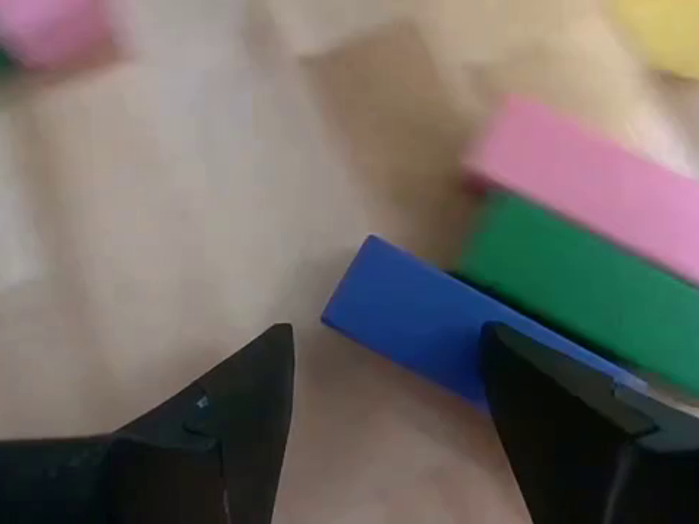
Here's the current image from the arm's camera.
depth at the green block near (609, 297):
97mm
Euclidean the blue block near (433, 328)–the pink block near (609, 189):
49mm
the surface at (216, 101) to the surface at (150, 251) straight line:
42mm
range the green block near (609, 297) to the surface at (370, 425):
60mm
